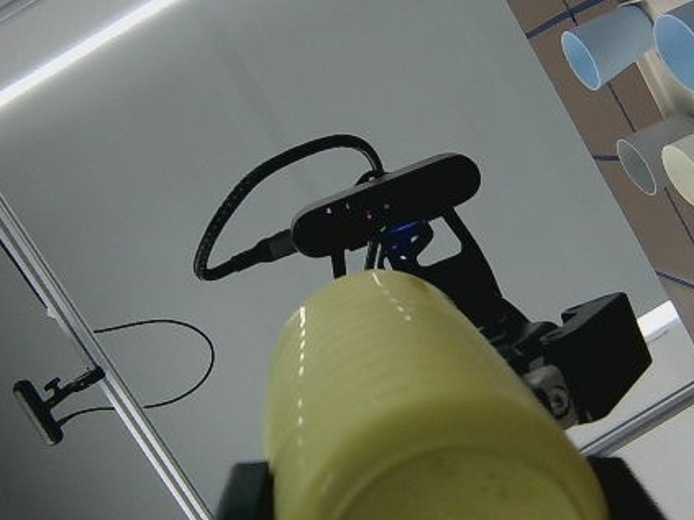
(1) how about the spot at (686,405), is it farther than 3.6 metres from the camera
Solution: No
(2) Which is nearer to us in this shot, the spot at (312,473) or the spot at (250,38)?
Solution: The spot at (312,473)
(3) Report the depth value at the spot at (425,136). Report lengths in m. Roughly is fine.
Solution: 2.4 metres
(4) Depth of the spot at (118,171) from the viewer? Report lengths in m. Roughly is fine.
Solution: 2.3 metres
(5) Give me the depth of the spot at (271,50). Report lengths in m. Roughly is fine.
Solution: 2.3 metres
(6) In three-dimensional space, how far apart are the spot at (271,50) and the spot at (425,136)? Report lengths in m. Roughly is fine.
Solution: 0.5 metres
